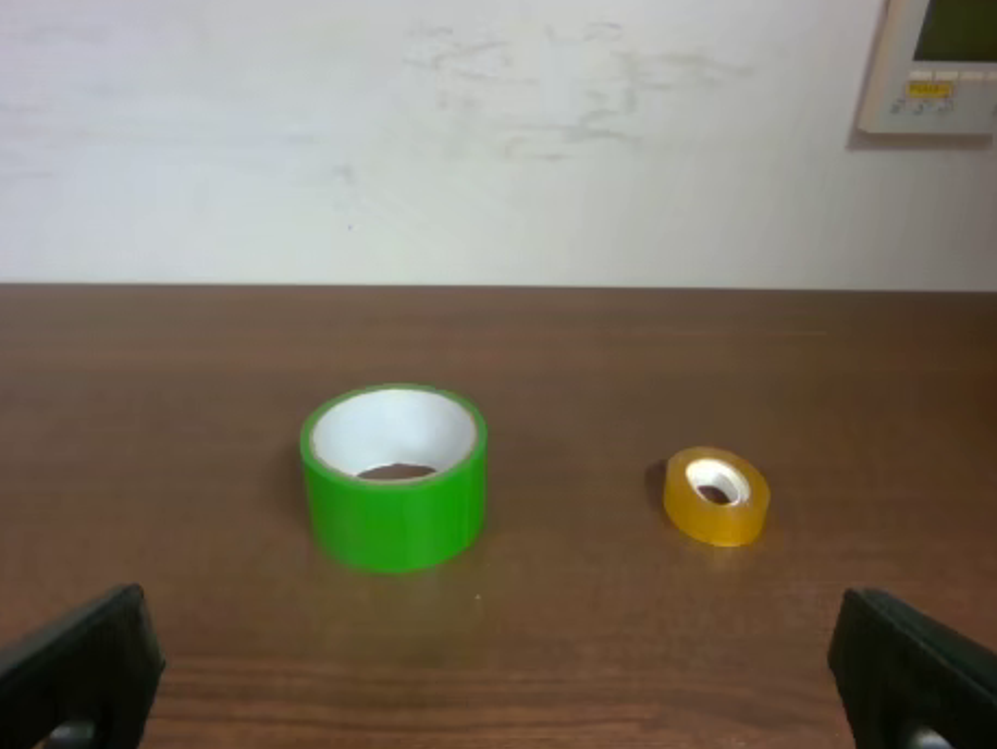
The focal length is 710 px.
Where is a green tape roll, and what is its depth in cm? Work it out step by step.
Pixel: (390, 525)
Edges: (308, 479), (484, 479)
Span in pixels = 484 - 308 = 176 px
True span ≈ 8.1 cm
Depth = focal length · true span / span in pixels = 710 · 8.1 / 176 = 32.7 cm
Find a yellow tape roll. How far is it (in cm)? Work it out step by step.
Pixel: (715, 484)
Edges: (664, 491), (767, 503)
Span in pixels = √((767 - 664)² + (503 - 491)²) = 104 px
True span ≈ 5.1 cm
Depth = focal length · true span / span in pixels = 710 · 5.1 / 104 = 34.8 cm
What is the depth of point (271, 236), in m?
0.61
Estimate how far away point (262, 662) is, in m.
0.29
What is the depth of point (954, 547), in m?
0.36
